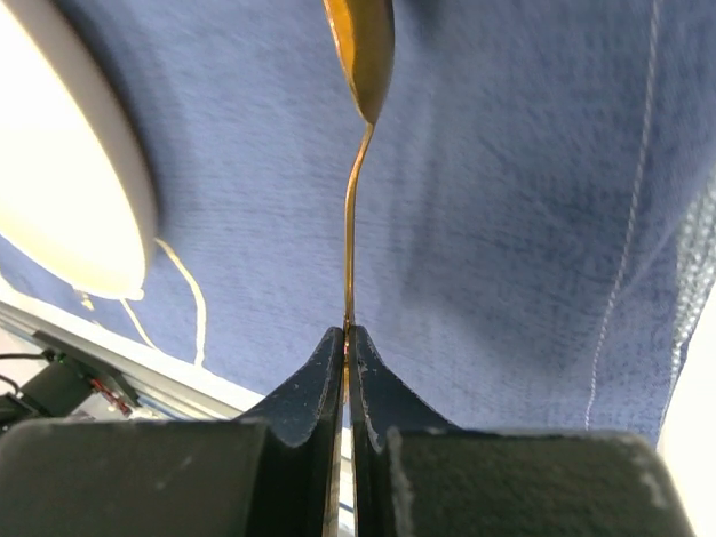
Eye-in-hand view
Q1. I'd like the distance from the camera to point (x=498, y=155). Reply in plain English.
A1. Looking through the camera, point (x=498, y=155) is about 107 mm away.

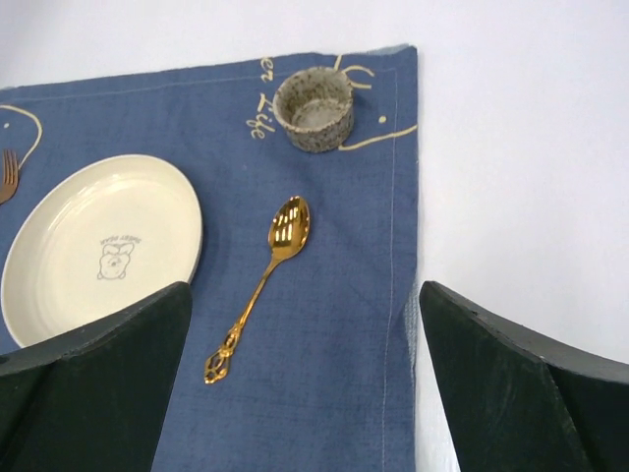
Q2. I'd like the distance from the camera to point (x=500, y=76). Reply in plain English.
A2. Looking through the camera, point (x=500, y=76) is about 351 mm away.

